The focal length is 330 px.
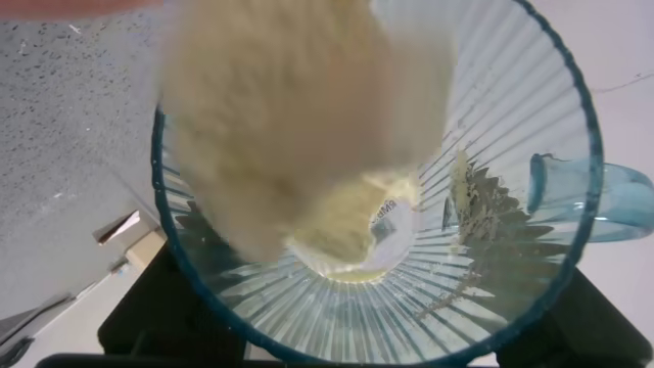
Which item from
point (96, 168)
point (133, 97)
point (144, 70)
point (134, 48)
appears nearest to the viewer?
point (134, 48)

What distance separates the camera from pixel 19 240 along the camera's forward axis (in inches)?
15.05

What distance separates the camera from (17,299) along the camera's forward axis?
1.933ft

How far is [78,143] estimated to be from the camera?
29.6 cm

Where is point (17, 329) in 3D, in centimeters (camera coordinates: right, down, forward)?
(-65.5, 30.3, 70.2)

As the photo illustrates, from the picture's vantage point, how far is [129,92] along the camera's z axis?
0.952 ft

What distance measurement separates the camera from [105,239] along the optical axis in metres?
0.708

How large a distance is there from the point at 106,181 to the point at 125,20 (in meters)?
0.289

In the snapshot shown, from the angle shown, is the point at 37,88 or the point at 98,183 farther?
the point at 98,183

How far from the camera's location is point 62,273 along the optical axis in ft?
2.272

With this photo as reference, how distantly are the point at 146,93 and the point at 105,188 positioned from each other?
0.211 meters

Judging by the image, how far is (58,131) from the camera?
25.9cm

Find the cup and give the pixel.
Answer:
(410, 194)

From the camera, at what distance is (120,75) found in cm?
25.8

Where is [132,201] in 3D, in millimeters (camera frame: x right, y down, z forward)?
(-371, 27, 636)

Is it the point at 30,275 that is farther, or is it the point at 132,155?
the point at 30,275

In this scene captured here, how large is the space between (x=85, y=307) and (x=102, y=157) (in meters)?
0.767

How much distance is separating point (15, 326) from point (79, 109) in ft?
2.361
